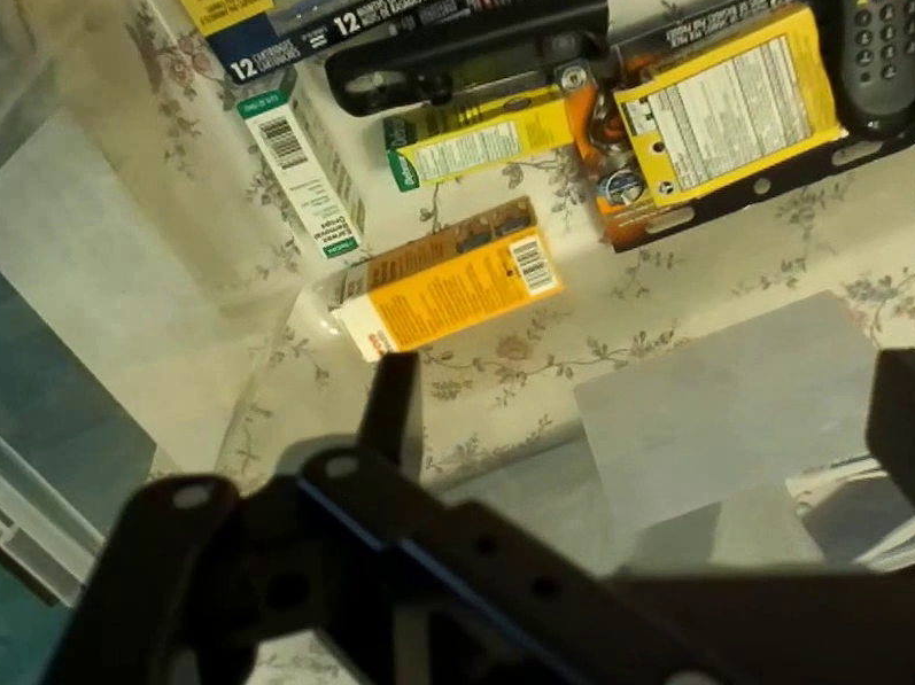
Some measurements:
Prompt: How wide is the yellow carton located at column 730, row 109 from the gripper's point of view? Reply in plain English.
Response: The width across the yellow carton located at column 730, row 109 works out to 11.1 cm.

